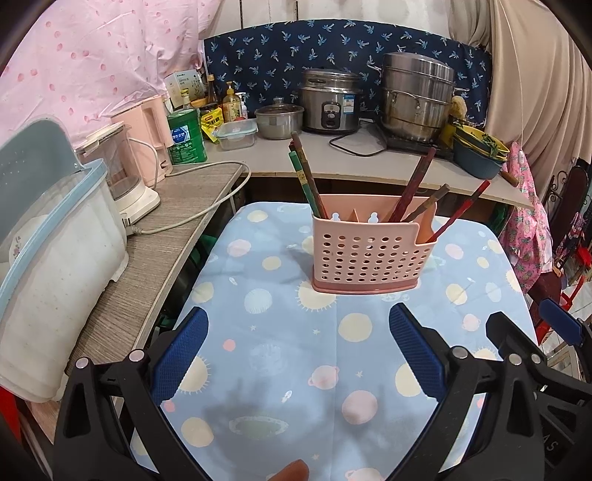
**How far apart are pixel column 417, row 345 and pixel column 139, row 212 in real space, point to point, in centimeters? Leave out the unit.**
52.9

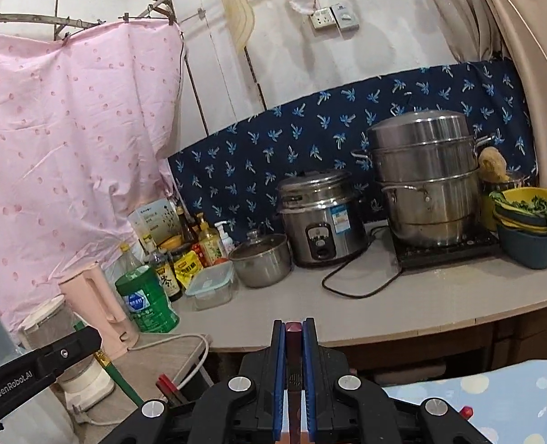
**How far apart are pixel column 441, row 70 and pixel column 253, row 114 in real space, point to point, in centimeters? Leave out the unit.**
75.1

